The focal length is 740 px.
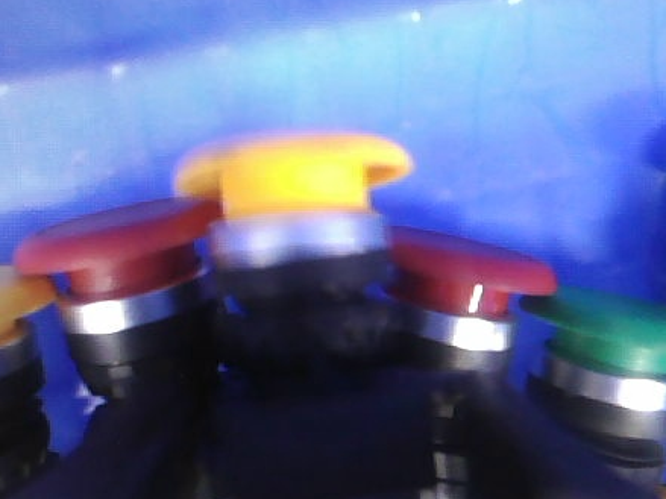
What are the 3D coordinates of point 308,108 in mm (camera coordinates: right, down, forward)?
(-5, -31, 161)

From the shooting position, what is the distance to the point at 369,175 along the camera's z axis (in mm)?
117

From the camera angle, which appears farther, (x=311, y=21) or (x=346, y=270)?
(x=311, y=21)

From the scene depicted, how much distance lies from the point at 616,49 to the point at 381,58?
5.6cm

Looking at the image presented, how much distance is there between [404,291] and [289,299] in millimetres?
34

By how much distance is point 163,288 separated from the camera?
12.7 cm

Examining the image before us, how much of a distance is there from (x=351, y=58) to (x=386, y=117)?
0.015 metres

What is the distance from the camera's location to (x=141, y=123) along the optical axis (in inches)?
6.14

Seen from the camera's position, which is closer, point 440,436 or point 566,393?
point 440,436

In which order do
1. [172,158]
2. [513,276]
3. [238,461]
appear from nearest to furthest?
[238,461]
[513,276]
[172,158]

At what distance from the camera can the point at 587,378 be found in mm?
145

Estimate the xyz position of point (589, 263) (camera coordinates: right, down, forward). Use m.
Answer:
(0.060, 0.003, 0.176)

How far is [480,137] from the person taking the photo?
0.556ft

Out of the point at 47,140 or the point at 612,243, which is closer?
the point at 47,140

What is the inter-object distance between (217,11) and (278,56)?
0.051ft

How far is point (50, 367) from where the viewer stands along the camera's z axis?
0.153m

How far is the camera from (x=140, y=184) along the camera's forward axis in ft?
0.515

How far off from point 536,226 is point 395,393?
8.1 centimetres

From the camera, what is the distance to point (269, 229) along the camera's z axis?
10.8 centimetres

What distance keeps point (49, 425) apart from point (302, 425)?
0.200ft

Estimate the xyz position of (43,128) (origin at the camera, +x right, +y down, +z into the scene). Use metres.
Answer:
(-0.059, -0.025, 0.152)

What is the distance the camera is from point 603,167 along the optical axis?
0.573ft

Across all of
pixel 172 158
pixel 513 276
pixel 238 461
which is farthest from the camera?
pixel 172 158
